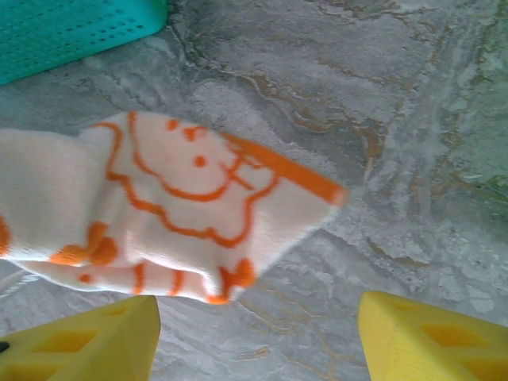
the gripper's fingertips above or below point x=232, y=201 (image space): Below.
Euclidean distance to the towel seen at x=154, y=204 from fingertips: 5.7 in.
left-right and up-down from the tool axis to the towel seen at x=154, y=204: Left 2.8 in, down 1.2 in.
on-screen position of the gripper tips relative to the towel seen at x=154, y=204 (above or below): Below.
